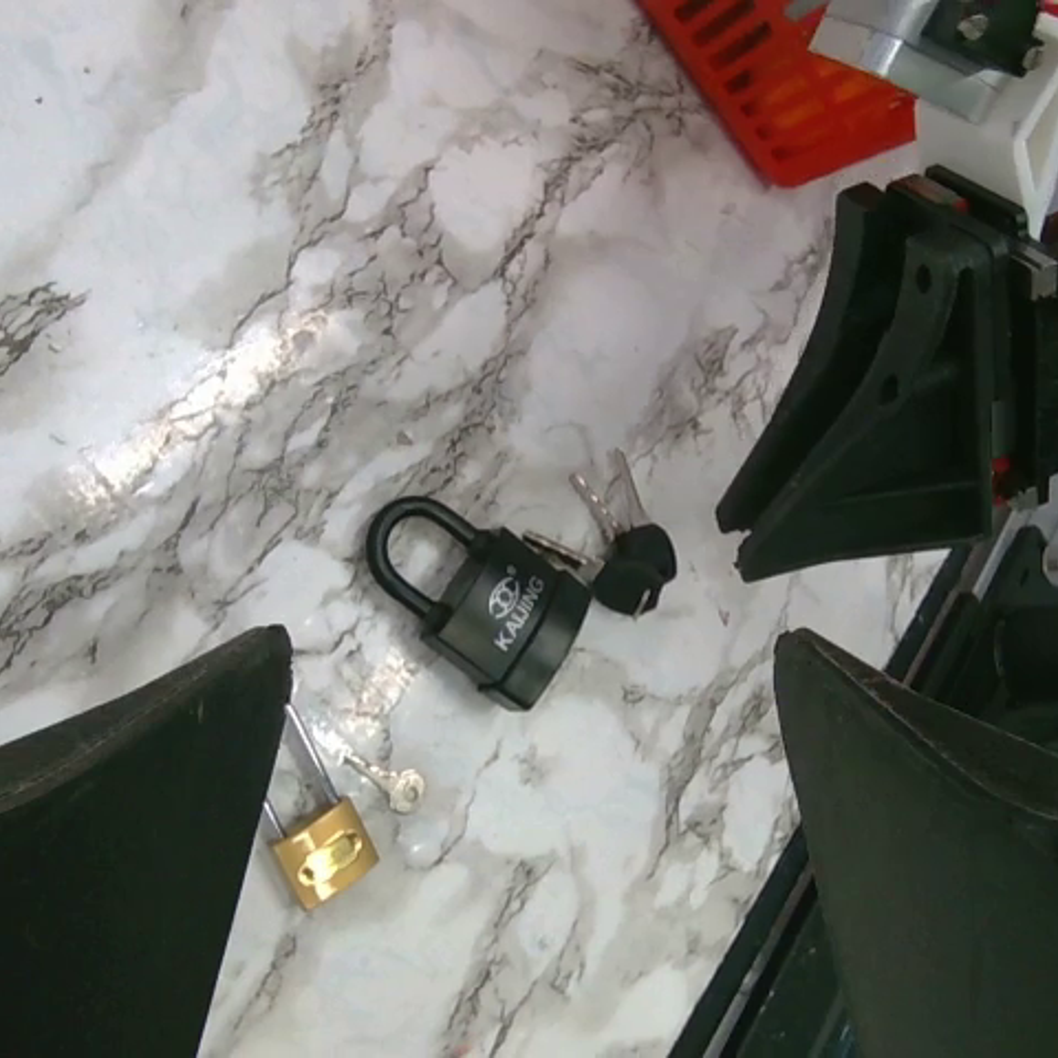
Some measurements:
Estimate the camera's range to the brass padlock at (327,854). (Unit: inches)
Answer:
11 inches
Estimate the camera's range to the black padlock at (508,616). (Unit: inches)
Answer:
13 inches
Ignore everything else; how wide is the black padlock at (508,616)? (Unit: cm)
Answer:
5 centimetres
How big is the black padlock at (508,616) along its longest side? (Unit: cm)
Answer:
9 centimetres
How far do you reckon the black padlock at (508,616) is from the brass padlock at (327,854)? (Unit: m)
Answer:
0.10 metres
